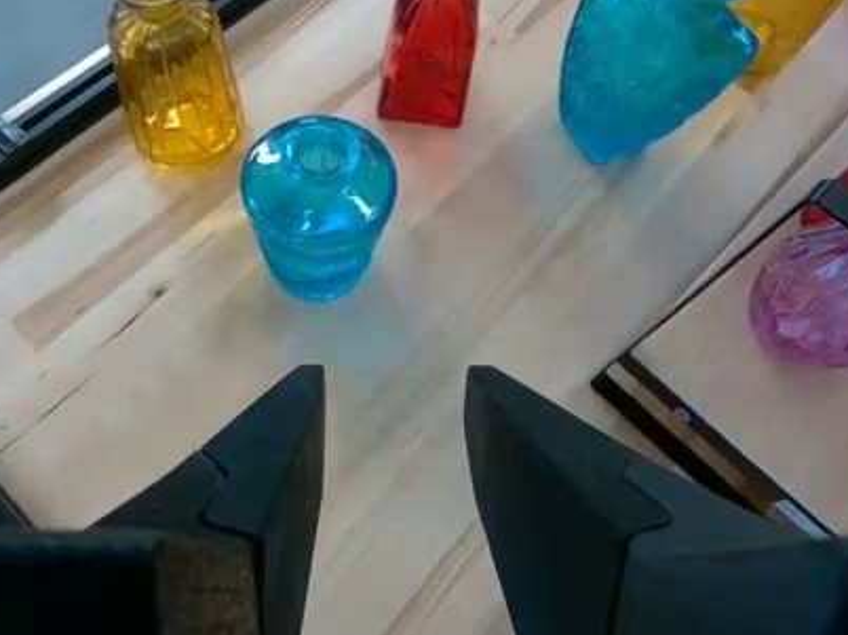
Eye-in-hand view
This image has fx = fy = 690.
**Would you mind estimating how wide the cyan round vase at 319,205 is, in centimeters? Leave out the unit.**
6.3

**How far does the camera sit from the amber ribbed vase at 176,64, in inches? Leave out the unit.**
13.1

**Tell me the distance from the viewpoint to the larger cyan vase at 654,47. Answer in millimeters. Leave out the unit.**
327

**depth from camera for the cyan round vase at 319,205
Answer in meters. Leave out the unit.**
0.290

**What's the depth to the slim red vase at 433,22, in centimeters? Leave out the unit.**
35.5

